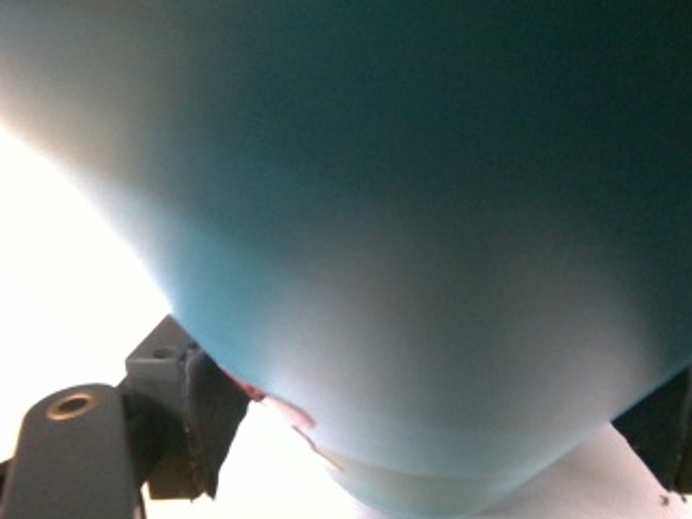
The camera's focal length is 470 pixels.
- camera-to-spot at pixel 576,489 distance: 0.128 m.
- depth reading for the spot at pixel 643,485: 0.127 m.
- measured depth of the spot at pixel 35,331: 0.180 m.
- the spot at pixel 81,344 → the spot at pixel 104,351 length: 0.010 m.
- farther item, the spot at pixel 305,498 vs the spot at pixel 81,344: The spot at pixel 81,344.
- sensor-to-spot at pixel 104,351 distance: 0.172 m.
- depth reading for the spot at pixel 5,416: 0.157 m.
